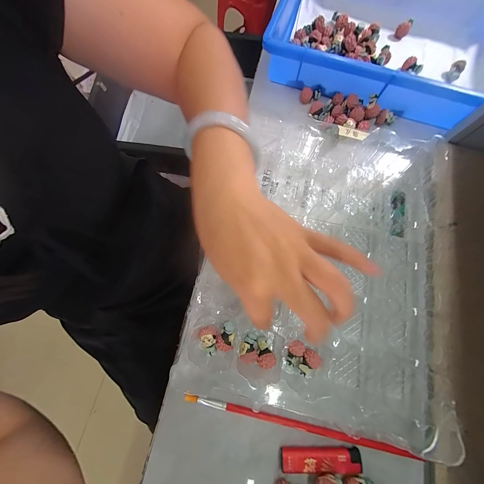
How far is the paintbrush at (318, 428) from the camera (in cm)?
21.1
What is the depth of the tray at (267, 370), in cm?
24.8
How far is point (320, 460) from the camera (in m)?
0.199
